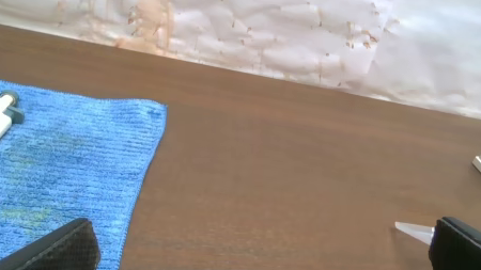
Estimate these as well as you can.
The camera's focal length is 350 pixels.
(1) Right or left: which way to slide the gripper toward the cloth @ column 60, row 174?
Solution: Left.
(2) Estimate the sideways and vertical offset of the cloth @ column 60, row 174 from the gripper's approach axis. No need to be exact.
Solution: Left by 7 inches / down by 5 inches.
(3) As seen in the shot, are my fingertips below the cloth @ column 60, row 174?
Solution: Yes.
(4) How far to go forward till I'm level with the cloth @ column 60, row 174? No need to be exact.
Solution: Approximately 7 inches.
